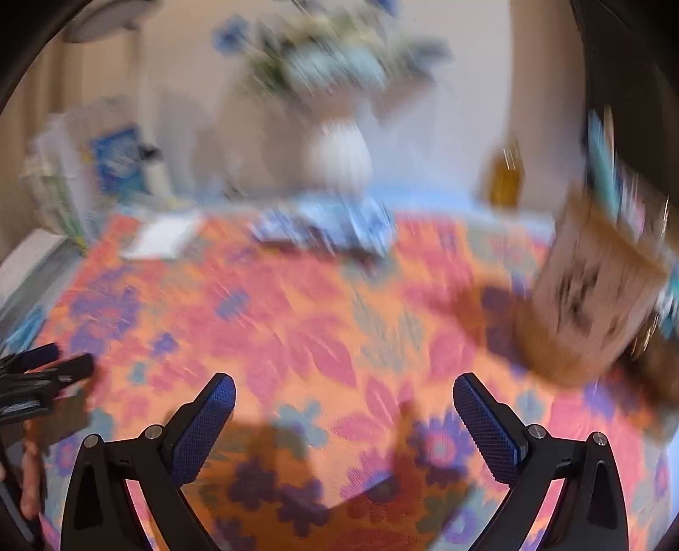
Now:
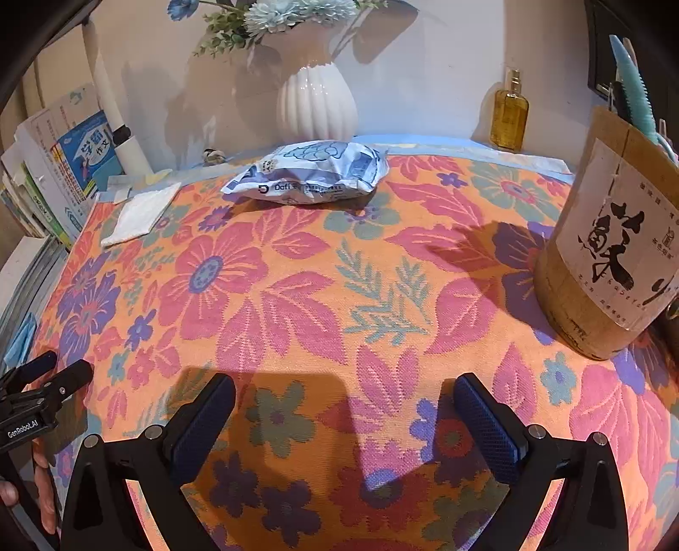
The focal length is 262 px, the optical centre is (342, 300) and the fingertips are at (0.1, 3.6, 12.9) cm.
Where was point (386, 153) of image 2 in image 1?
[395, 214]
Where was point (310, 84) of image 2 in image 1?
[333, 139]
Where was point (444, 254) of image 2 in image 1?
[439, 307]
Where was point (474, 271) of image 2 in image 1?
[463, 322]
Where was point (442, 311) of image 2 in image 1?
[435, 353]
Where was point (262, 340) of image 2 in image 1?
[285, 365]
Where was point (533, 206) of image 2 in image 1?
[518, 268]
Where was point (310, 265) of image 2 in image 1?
[326, 308]
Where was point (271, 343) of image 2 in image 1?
[293, 367]
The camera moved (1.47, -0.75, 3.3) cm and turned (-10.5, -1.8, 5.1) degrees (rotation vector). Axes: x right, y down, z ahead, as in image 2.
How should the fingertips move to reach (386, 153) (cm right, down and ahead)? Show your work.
In image 1: (395, 214)
Lens distortion: too large to triangulate
Estimated depth ≈ 24.6 cm
Right of the camera ≈ 4.6 cm
Down from the camera ≈ -15.8 cm
From the fingertips = (right, down, depth) - fingertips = (4.6, -15.8, 24.6) - (0.1, 3.6, 12.9) = (4.5, -19.4, 11.7) cm
Between the fingers? no
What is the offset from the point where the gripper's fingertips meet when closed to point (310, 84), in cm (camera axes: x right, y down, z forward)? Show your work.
In image 1: (333, 139)
Lens distortion: too large to triangulate
Estimated depth ≈ 19.5 cm
Right of the camera ≈ -3.2 cm
Down from the camera ≈ -21.6 cm
From the fingertips = (right, down, depth) - fingertips = (-3.2, -21.6, 19.5) - (0.1, 3.6, 12.9) = (-3.3, -25.2, 6.6) cm
Between the fingers? no
